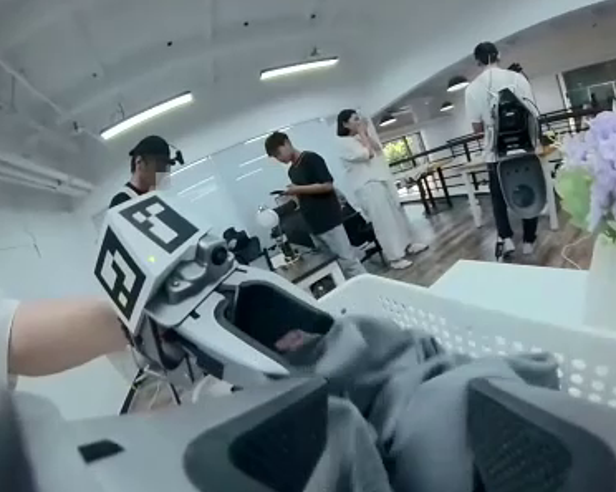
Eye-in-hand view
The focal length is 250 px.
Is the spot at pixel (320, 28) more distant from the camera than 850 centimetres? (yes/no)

no

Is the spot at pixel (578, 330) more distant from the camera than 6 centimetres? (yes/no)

yes

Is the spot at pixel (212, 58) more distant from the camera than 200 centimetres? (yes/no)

yes

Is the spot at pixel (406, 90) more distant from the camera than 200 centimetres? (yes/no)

yes

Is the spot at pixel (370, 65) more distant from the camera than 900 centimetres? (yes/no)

no

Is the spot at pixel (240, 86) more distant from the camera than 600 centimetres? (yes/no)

no

